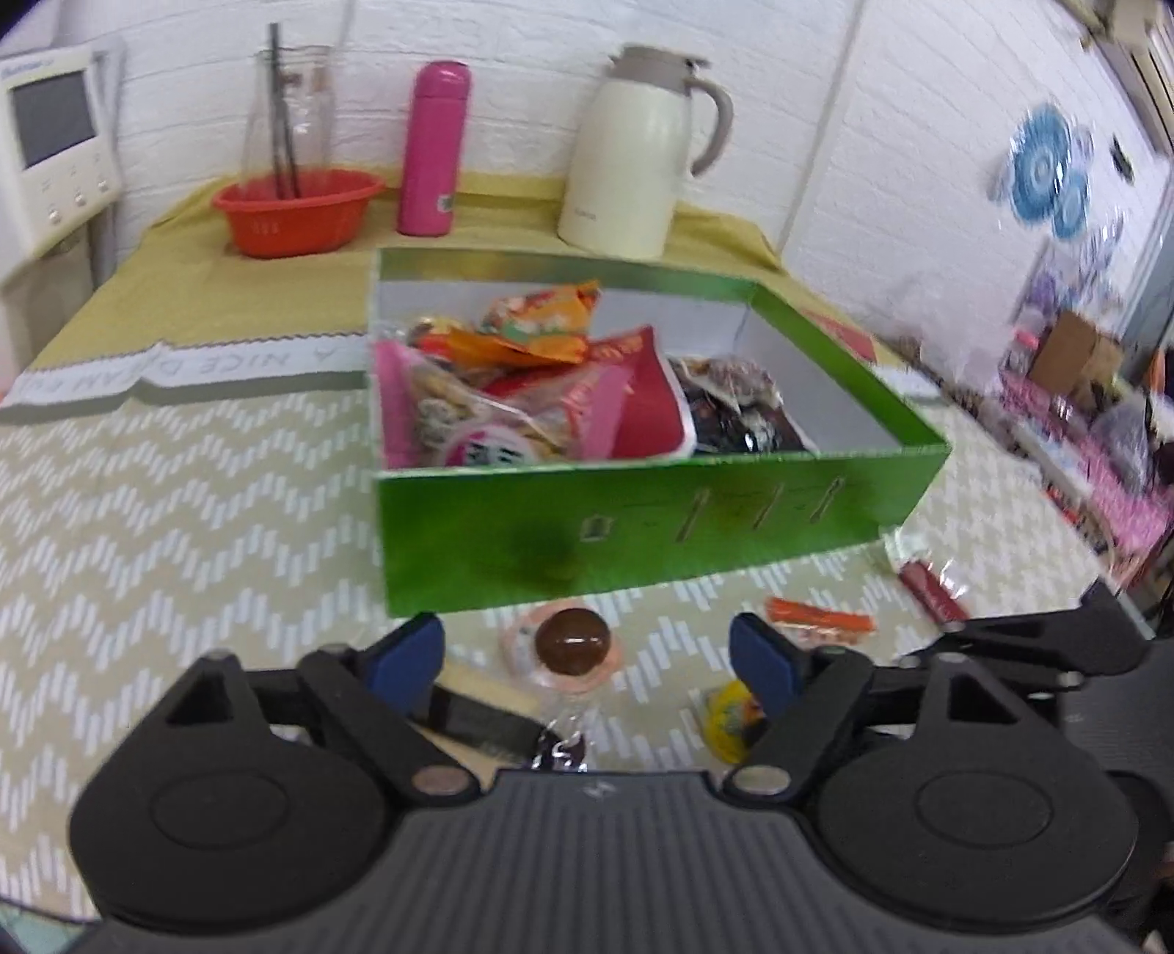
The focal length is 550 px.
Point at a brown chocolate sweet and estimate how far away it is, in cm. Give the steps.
Location: (572, 641)
Opposite edges: (554, 614), (591, 670)
Size in pixels = sqrt((591 - 554)**2 + (670 - 614)**2) = 67 px
True size ~ 2.3 cm
Distance = focal length * true size / size in pixels = 550 * 2.3 / 67 = 18.9 cm
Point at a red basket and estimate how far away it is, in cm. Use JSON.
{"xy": [271, 227], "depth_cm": 38.9}
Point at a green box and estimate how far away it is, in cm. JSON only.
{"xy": [470, 538], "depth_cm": 17.3}
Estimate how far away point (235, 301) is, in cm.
34.1
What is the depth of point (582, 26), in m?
0.484
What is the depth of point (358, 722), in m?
0.069
